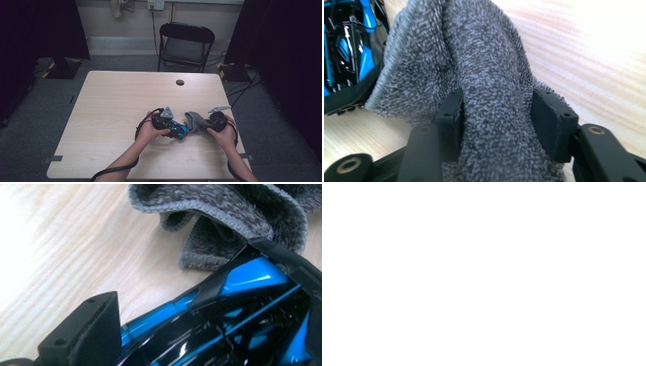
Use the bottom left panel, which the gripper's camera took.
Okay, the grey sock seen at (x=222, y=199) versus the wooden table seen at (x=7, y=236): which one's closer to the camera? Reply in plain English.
Measured from the camera, the closer of the grey sock seen at (x=222, y=199) and the wooden table seen at (x=7, y=236) is the grey sock.
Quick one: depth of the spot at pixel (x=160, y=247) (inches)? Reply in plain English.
The z-distance from the camera to the spot at pixel (x=160, y=247) is 7.0 in.
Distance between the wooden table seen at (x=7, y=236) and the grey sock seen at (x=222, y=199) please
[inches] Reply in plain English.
The distance of the wooden table seen at (x=7, y=236) from the grey sock seen at (x=222, y=199) is about 5.5 in.
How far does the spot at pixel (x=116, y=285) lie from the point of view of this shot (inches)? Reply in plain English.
Along the camera's viewing axis, the spot at pixel (x=116, y=285) is 6.3 in out.
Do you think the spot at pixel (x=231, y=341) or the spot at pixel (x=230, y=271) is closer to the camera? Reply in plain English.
From the camera's viewpoint, the closer of the spot at pixel (x=231, y=341) and the spot at pixel (x=230, y=271) is the spot at pixel (x=231, y=341).
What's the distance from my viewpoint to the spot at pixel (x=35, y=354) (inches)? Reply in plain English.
The spot at pixel (x=35, y=354) is at a depth of 5.3 in.
